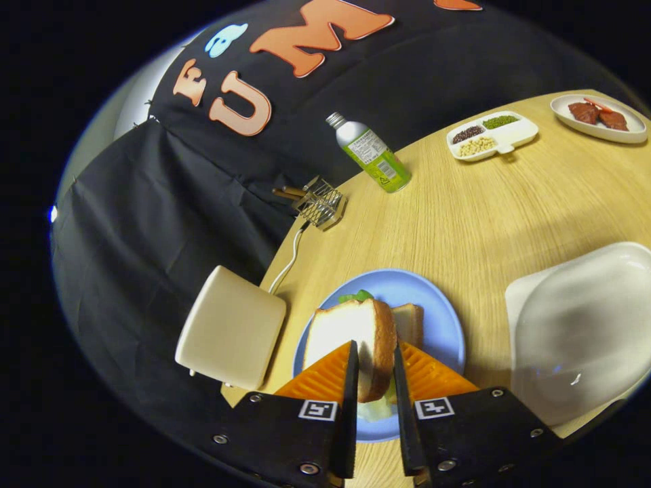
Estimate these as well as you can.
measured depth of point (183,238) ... 36 in
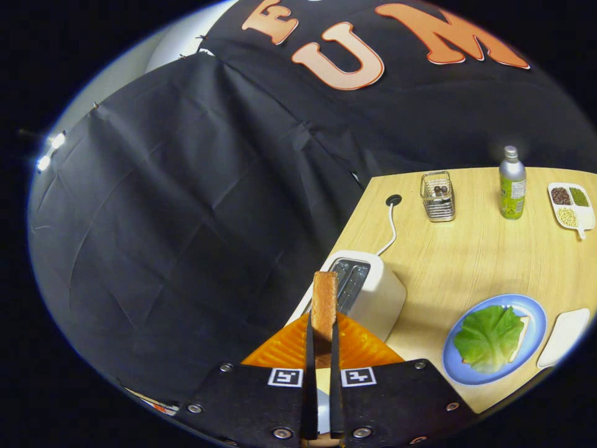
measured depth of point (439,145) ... 22 in
